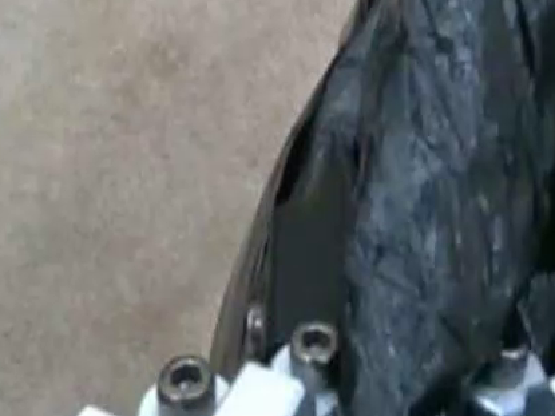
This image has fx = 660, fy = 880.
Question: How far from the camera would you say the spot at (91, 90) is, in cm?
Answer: In camera coordinates, the spot at (91, 90) has a depth of 52.5 cm.

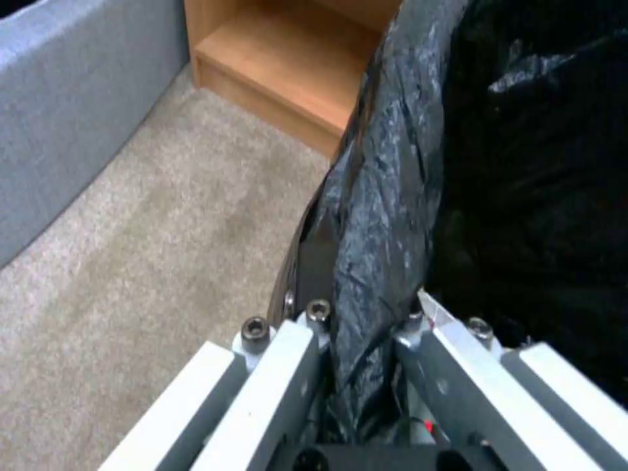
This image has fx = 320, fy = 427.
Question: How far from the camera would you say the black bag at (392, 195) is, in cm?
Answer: In camera coordinates, the black bag at (392, 195) has a depth of 10.1 cm.

